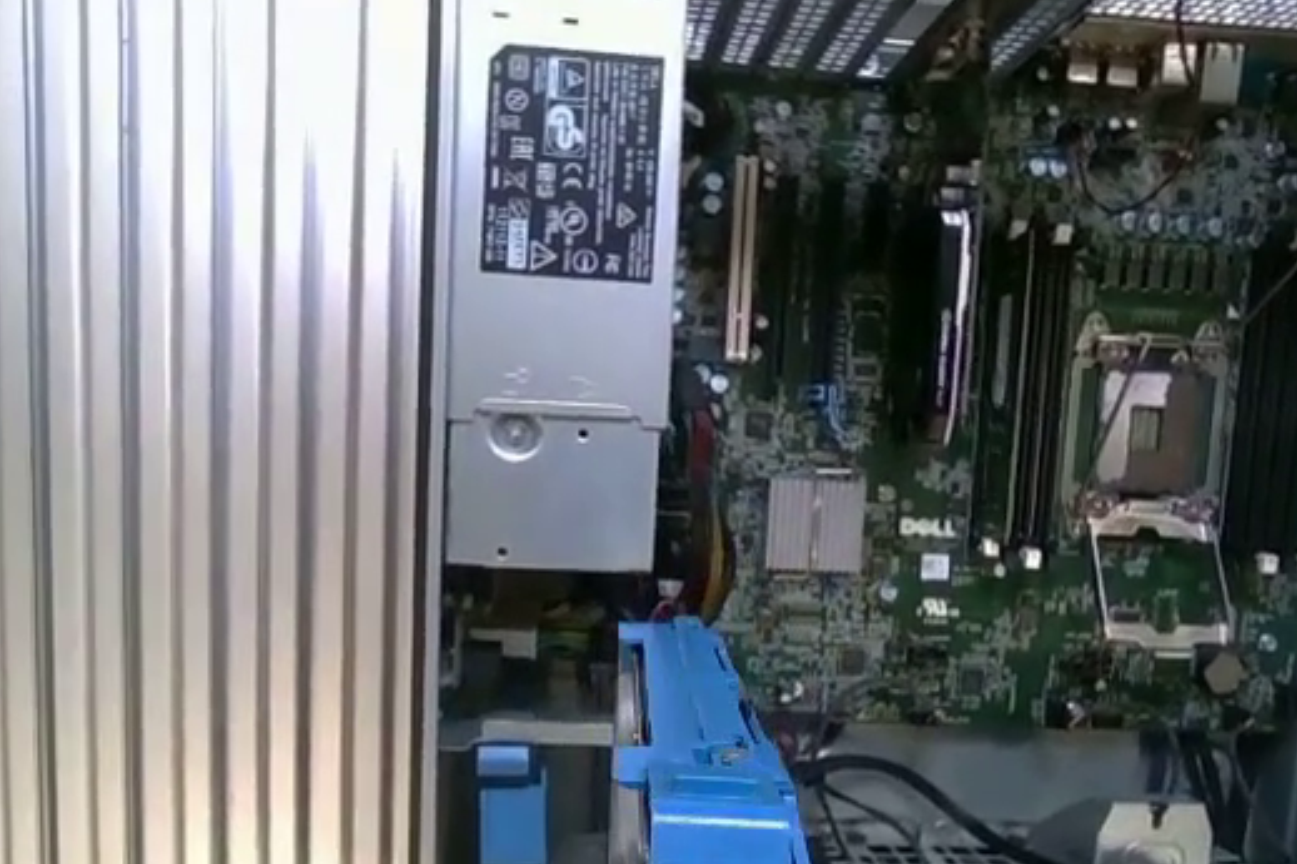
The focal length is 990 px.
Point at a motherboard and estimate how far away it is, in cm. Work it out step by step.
Pixel: (1005, 331)
Opposite edges: (1012, 725), (1019, 81)
Span in pixels = sqrt((1019 - 1012)**2 + (725 - 81)**2) = 644 px
True span ~ 29.2 cm
Depth = focal length * true span / span in pixels = 990 * 29.2 / 644 = 44.9 cm
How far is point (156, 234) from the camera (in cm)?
43.3
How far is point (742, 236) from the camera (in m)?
0.42
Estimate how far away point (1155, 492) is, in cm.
46.0
